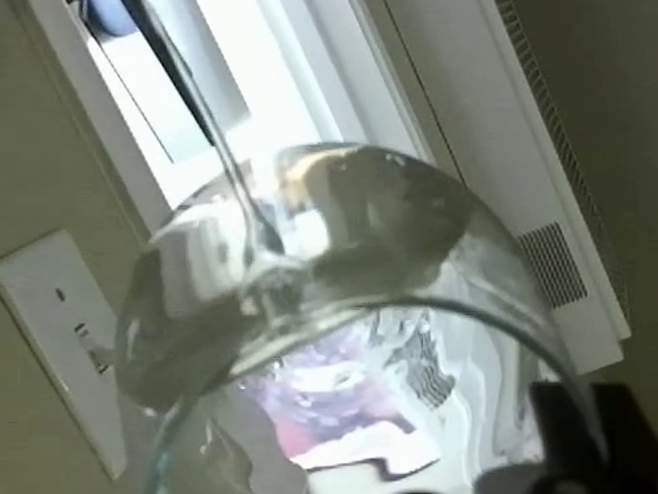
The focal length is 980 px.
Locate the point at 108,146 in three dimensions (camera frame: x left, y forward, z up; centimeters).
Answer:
(10.4, 48.4, 4.8)

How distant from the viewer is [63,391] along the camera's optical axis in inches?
16.47

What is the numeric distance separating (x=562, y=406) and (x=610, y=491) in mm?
29

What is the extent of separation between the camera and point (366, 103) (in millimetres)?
1200

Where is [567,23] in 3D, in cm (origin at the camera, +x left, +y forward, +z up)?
(-42.2, 172.6, 39.2)

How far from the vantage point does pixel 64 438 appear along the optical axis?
1.354ft

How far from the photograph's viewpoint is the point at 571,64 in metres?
1.748

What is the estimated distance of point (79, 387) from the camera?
1.398 feet

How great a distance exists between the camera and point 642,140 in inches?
69.16

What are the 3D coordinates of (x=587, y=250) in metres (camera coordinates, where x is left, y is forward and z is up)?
(-0.356, 1.322, -0.005)

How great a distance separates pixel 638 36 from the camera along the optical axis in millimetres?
1693

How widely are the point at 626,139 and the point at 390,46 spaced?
72.1 cm

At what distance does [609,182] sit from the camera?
1.803 metres

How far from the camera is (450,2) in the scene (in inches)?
47.95
